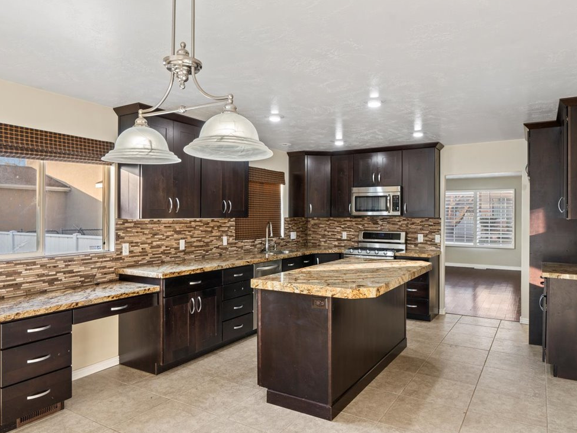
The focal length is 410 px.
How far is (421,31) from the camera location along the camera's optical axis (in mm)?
2189

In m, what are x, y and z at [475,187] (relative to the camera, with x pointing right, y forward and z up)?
(4.74, 10.16, 0.73)

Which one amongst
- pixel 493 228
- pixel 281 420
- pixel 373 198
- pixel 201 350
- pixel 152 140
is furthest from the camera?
pixel 493 228

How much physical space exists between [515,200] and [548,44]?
27.8 ft

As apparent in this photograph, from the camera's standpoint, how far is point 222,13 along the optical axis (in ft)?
6.68

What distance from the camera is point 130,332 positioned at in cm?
387

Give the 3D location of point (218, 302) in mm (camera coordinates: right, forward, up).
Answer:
(-709, 4198, -876)

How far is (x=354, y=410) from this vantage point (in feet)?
9.52

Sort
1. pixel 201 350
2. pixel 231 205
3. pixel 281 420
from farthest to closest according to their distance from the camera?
1. pixel 231 205
2. pixel 201 350
3. pixel 281 420

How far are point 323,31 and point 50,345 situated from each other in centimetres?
270

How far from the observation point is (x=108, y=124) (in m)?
3.84

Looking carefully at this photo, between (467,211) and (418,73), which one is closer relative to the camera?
(418,73)

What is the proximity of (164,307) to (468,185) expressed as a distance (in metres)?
8.88

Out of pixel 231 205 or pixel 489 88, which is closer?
pixel 489 88

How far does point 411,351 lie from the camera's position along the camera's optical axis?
4.15m

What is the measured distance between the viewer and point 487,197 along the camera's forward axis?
1005 centimetres

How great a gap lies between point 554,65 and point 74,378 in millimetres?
4412

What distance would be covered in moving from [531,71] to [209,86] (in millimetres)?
2312

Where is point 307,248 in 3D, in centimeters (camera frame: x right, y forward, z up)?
(30, 645, -51)

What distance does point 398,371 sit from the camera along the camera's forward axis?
3608mm

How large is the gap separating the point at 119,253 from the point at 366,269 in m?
2.30

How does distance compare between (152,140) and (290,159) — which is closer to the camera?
(152,140)

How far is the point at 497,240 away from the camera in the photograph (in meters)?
10.0
